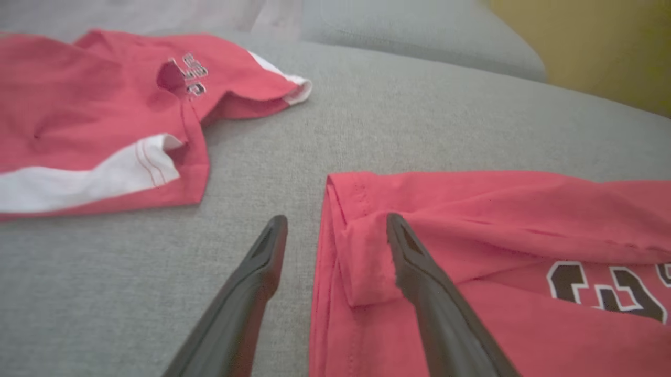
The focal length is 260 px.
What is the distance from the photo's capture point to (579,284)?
0.153 metres

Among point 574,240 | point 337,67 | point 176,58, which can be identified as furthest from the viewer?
point 337,67

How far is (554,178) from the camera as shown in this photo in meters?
0.163

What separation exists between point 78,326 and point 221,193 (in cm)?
9.1

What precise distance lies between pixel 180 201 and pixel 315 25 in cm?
51.3

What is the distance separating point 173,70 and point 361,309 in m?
0.212

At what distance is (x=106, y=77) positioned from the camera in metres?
0.179

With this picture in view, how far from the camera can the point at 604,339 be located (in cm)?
13.1

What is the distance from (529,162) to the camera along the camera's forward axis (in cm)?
21.8

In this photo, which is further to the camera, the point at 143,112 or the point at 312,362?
the point at 143,112

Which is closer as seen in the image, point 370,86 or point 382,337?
point 382,337

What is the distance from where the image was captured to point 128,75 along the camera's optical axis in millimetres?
188

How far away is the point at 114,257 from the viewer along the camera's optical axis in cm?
12.8

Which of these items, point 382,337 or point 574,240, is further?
point 574,240

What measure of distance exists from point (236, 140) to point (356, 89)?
133mm

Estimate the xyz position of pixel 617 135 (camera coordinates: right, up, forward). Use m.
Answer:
(0.331, 0.076, 0.282)

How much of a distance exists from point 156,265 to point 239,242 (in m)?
0.042

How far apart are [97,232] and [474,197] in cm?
21.1

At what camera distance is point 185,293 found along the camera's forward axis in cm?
12.4

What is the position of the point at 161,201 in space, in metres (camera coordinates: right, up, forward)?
(-0.098, -0.001, 0.142)

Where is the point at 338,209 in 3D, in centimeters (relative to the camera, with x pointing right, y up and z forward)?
(0.2, -0.5, 14.5)

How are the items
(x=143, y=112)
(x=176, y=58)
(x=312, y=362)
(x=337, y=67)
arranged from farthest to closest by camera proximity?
(x=337, y=67)
(x=176, y=58)
(x=143, y=112)
(x=312, y=362)

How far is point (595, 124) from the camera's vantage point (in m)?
0.292
